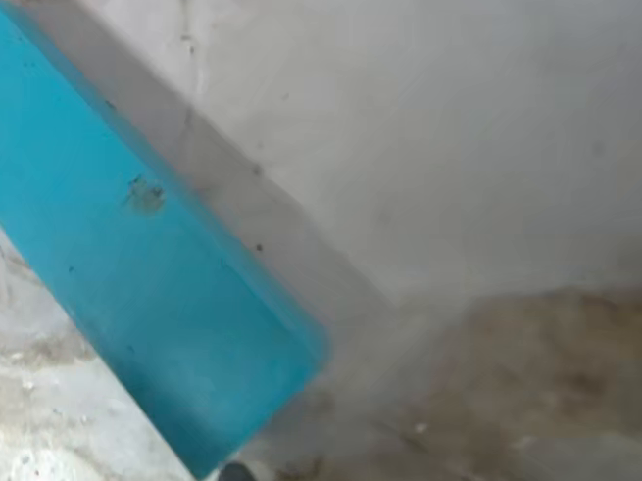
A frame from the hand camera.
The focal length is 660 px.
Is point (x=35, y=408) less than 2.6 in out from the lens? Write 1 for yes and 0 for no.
0
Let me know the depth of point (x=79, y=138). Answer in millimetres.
approximately 113 mm
